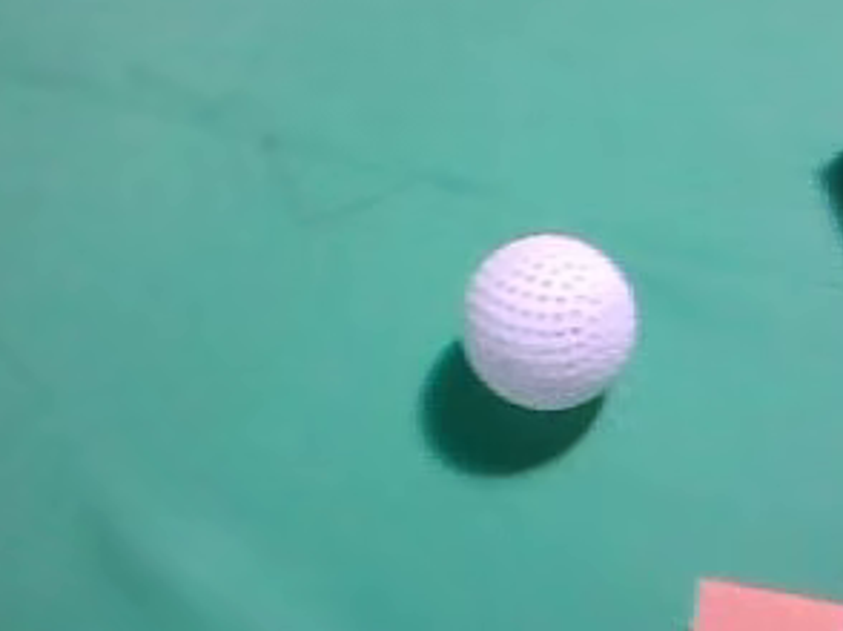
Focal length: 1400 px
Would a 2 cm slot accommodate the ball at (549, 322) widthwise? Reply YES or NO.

NO.

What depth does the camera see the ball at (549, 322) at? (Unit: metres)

0.309 m.

